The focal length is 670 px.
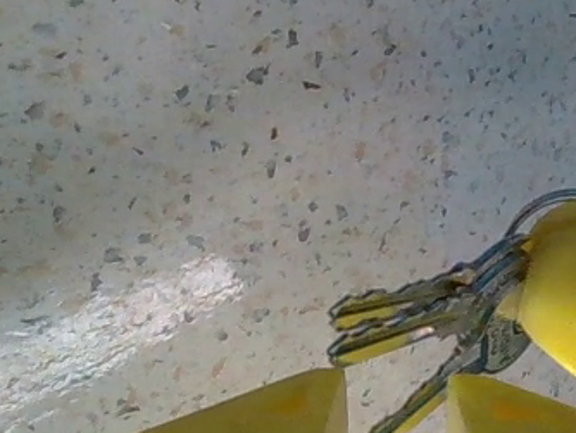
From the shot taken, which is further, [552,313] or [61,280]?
[61,280]

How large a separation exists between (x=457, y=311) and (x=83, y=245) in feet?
0.21

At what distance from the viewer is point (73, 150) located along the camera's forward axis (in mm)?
112

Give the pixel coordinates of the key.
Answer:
[395,421]

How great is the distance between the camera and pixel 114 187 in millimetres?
117

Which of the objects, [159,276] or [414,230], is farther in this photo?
[414,230]

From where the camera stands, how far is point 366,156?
14.4 centimetres

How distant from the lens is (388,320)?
0.12m

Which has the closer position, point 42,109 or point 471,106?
point 42,109

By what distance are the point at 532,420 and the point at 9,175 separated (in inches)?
3.25

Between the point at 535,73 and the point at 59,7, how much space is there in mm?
116

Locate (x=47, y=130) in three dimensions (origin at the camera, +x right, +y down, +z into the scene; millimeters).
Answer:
(-37, -14, 109)

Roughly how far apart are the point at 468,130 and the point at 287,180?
0.169 feet

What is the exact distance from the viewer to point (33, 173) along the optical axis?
110 millimetres

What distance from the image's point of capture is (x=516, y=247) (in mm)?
99

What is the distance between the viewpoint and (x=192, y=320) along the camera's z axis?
132 millimetres

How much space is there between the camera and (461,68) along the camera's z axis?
0.15 metres

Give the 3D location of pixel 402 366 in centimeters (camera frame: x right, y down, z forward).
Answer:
(2.9, 3.7, 16.8)
